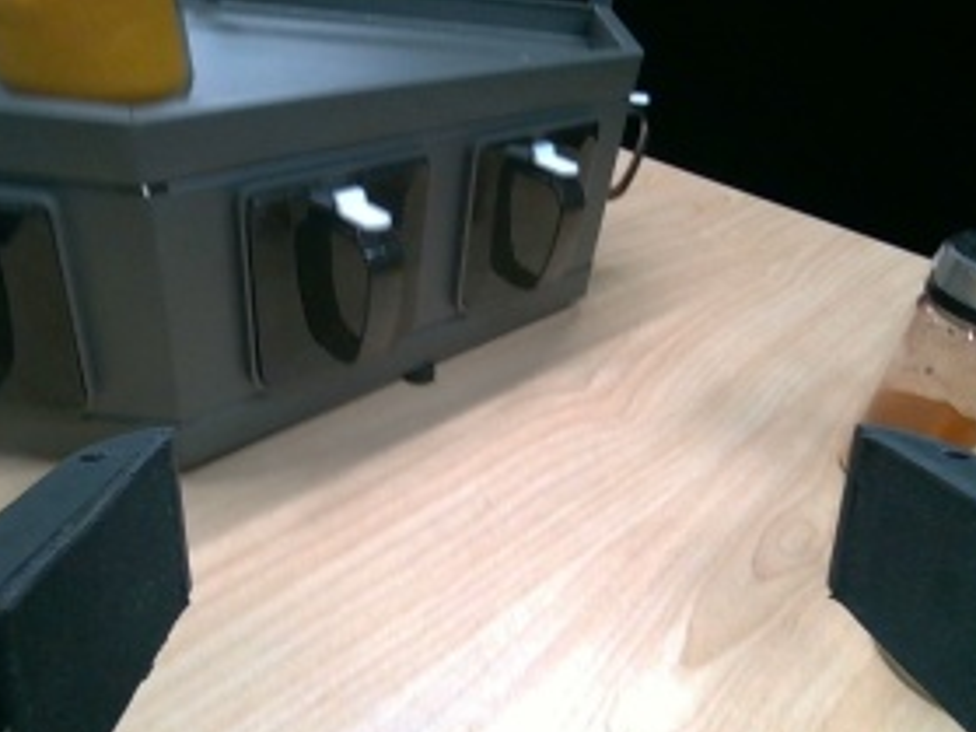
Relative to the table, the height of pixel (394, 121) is 5 inches.
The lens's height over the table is 8 inches.
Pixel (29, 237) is 4 inches above the table.
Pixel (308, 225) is 4 inches above the table.
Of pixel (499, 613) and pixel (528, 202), pixel (528, 202) is higher.
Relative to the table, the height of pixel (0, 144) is 5 inches.
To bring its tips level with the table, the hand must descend 5 inches.
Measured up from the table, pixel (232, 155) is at 5 inches.
